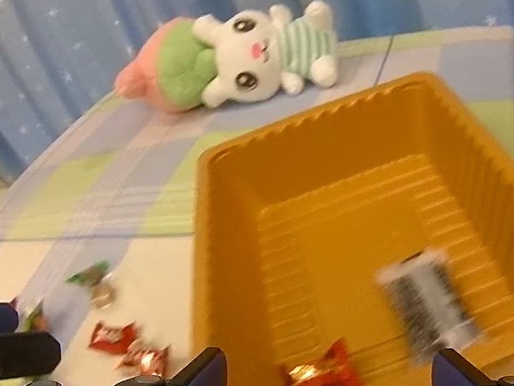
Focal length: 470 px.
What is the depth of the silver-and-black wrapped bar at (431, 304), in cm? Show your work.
True span ≈ 3.8 cm
Edge pixels: (399, 319), (456, 293)
Apparent span = √((456 - 399)² + (319 - 293)²) = 63 px
Distance from the camera = focal length · true span / apparent span = 470 · 3.8 / 63 = 28.3 cm
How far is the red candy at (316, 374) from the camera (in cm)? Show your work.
True span ≈ 3.9 cm
Edge pixels: (287, 384), (351, 363)
Apparent span = √((351 - 287)² + (384 - 363)²) = 67 px
Distance from the camera = focal length · true span / apparent span = 470 · 3.9 / 67 = 27.4 cm
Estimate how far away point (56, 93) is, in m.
1.000
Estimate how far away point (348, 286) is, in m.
0.332
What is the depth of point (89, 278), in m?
0.420
